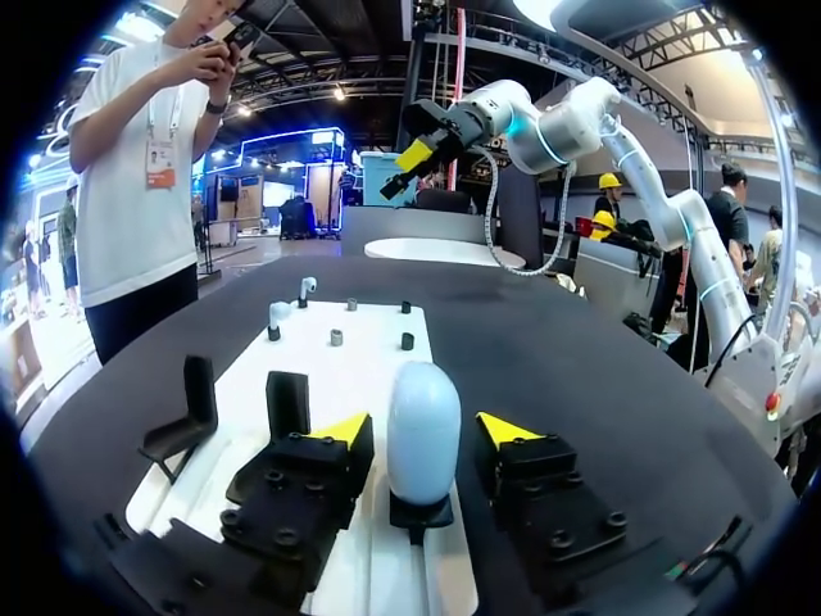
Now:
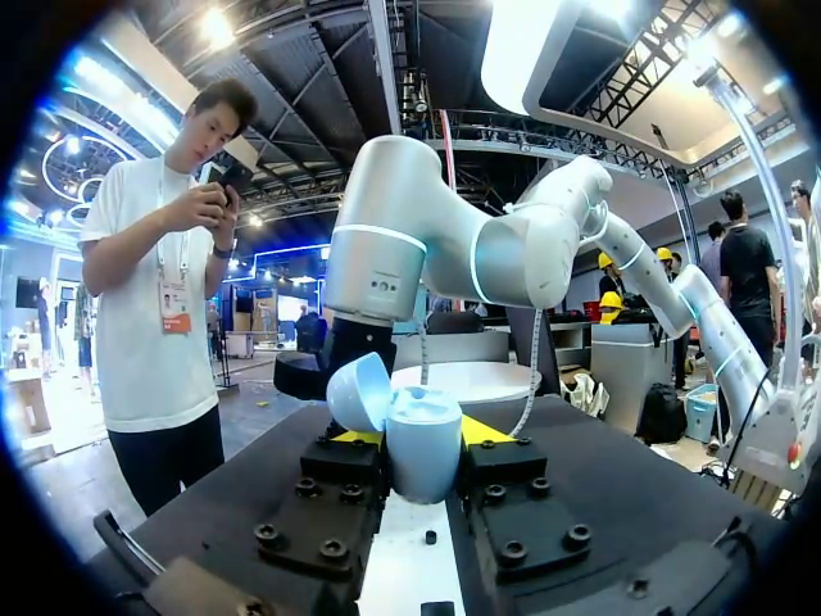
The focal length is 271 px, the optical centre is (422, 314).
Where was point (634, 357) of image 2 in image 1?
[617, 279]
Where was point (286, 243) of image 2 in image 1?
[276, 129]
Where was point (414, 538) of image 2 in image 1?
[389, 344]
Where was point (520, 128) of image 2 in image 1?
[542, 41]
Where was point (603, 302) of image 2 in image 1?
[596, 219]
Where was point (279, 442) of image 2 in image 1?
[255, 280]
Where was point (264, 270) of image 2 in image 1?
[251, 157]
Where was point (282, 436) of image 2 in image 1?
[260, 277]
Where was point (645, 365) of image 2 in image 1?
[627, 290]
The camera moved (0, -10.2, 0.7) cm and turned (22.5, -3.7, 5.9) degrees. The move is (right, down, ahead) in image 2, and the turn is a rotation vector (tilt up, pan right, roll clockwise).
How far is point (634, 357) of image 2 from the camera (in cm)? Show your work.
In image 1: (617, 279)
Lens distortion: too large to triangulate
Depth ≈ 147.2 cm
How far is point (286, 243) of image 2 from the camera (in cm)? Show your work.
In image 1: (276, 129)
Lens distortion: too large to triangulate
Depth ≈ 629.6 cm
